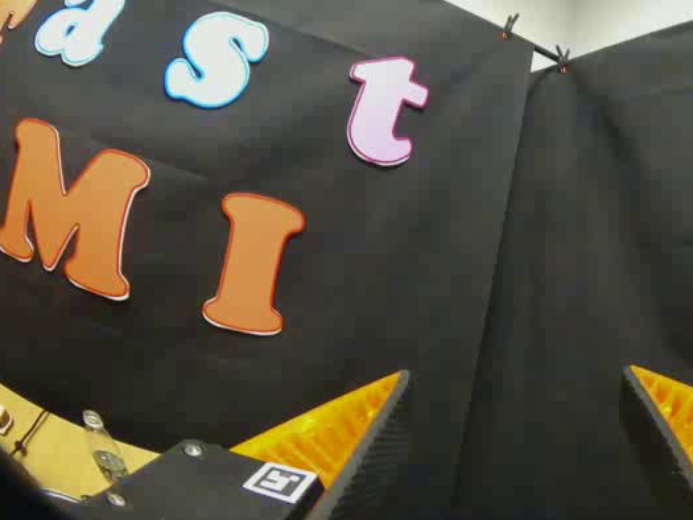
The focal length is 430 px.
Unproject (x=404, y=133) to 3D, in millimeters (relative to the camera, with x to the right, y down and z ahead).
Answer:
(127, -333, 947)

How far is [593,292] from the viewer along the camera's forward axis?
2.582 ft

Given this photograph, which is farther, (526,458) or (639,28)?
(639,28)

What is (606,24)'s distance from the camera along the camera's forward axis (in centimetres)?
154.2

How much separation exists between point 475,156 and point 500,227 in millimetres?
218

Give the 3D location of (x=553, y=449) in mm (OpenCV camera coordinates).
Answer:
(400, 502, 782)

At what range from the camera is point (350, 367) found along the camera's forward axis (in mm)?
910

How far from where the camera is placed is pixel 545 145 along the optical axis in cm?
99.7

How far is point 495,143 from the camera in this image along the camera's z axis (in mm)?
1011

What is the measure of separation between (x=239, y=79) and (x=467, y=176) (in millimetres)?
609

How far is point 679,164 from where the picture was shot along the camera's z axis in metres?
0.658

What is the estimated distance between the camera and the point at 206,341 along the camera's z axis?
828 mm

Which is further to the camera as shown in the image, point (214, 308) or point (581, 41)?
point (581, 41)

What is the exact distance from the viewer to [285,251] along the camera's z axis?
879 millimetres

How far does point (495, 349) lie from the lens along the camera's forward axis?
3.292 ft

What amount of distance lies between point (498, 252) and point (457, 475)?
0.701 meters

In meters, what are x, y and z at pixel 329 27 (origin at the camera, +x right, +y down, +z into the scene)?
(-0.089, -0.616, 0.891)

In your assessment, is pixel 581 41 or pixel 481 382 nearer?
pixel 481 382

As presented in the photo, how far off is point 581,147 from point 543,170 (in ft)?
0.416

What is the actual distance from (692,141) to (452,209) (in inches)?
23.22

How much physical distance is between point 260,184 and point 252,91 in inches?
8.99
